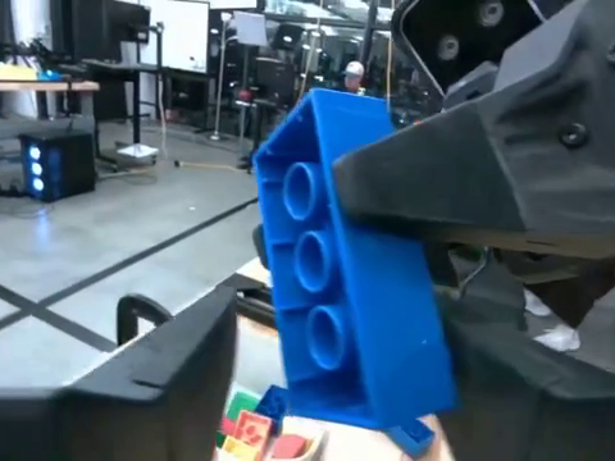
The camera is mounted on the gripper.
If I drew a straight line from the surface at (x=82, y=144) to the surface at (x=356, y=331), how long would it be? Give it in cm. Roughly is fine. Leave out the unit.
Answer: 372
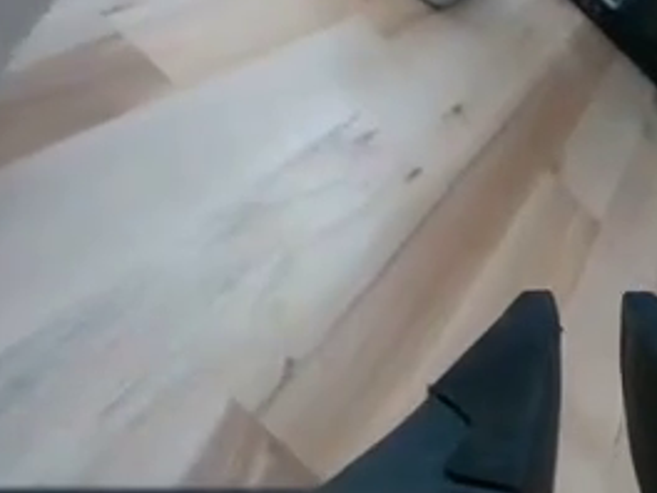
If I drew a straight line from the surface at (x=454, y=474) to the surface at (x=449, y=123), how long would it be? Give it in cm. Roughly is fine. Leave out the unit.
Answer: 31
